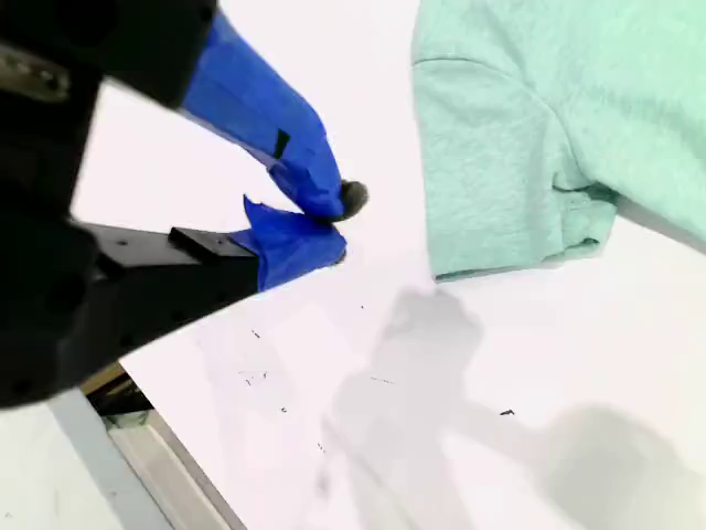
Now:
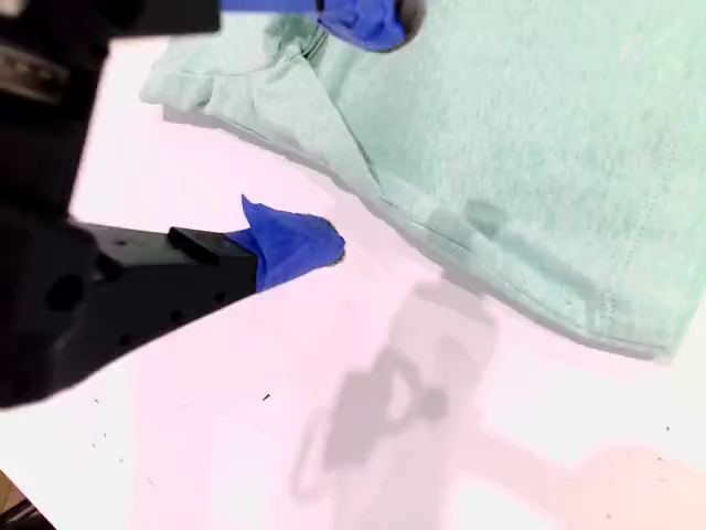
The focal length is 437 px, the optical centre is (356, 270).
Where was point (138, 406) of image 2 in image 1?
[312, 354]
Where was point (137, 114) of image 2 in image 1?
out of view
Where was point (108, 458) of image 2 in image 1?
[264, 400]
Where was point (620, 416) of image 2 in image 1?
out of view
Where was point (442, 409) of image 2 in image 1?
out of view
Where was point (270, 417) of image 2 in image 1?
[523, 420]
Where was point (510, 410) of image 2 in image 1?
out of view
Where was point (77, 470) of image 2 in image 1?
[221, 400]
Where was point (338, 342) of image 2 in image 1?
[665, 356]
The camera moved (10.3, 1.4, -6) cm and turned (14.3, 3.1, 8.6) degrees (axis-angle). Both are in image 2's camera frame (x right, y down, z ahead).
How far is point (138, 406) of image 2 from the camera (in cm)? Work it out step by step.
Same point in image 1: (312, 354)
Lens distortion: small
Corrected for the turn = (312, 354) rotated by (-14.3, -3.1, -8.6) degrees = (306, 484)
Disparity in x = 306 - 138 = 168 px
Pixels from centre = 306 - 356 = -50 px
Depth = (focal length * move right - pixels from centre * move ahead) / disparity = (437 * 10.3 - (-50) * (-6)) / 168 = (4501.1 - 300) / 168 = 4201.1 / 168 = 25.0 cm
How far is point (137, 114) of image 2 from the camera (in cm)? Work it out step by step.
Same point in image 1: out of view, so can't triangulate
Estimated depth ≈ 26.6 cm
